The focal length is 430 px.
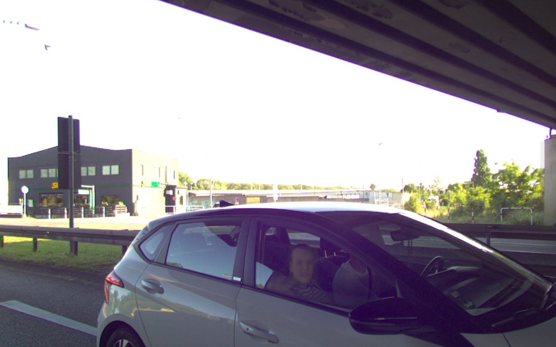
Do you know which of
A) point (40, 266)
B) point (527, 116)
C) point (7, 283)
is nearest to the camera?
point (7, 283)

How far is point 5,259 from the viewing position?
10189 millimetres

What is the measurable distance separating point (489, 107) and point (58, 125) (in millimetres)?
14979

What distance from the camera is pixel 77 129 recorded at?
11212 millimetres

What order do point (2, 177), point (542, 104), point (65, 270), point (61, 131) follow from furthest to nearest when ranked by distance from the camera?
point (2, 177)
point (542, 104)
point (61, 131)
point (65, 270)

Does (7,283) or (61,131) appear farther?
(61,131)

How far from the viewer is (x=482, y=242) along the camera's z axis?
96.8 inches

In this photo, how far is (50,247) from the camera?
1283 cm

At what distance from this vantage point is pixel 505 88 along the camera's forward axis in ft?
47.1

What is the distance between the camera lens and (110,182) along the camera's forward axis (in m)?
47.9

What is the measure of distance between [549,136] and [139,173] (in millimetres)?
40156

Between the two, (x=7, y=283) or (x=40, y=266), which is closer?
(x=7, y=283)

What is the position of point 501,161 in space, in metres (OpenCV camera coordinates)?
(26.98, -1.39, 52.58)

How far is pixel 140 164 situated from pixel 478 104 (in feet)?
132

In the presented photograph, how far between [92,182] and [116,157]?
4332 millimetres

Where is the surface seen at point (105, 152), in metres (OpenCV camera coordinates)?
(-19.68, -2.24, 48.42)

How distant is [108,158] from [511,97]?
141ft

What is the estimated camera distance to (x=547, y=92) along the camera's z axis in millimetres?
14791

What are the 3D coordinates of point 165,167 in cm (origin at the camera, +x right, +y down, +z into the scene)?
(-1439, -63, 5428)

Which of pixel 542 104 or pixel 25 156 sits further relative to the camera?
pixel 25 156

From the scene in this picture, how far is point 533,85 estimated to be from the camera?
1394 centimetres

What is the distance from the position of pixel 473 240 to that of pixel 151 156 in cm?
5127

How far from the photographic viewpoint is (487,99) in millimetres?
15688
